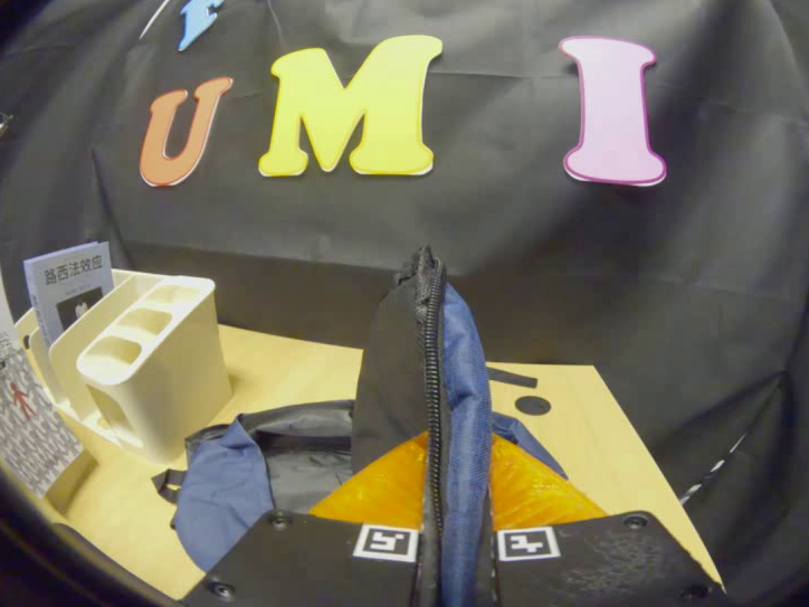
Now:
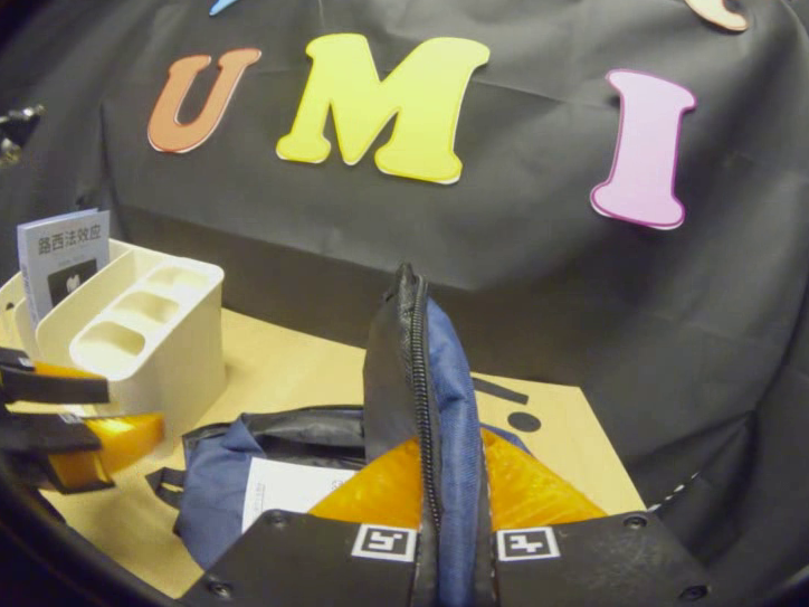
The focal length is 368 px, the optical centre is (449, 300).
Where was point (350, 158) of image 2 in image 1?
[327, 164]
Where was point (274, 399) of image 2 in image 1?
[275, 402]
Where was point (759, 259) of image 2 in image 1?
[757, 207]
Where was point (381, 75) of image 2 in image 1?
[344, 82]
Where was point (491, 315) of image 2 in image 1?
[487, 299]
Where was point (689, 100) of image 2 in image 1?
[648, 55]
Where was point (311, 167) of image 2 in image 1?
[292, 179]
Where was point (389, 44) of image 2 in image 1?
[347, 52]
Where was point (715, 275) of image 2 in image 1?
[714, 229]
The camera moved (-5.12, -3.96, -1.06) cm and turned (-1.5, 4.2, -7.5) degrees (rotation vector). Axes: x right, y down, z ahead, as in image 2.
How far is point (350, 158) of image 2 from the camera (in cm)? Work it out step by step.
Same point in image 1: (327, 164)
Lens distortion: too large to triangulate
Depth ≈ 58.1 cm
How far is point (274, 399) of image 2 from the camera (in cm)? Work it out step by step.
Same point in image 1: (275, 402)
Lens distortion: too large to triangulate
Depth ≈ 47.5 cm
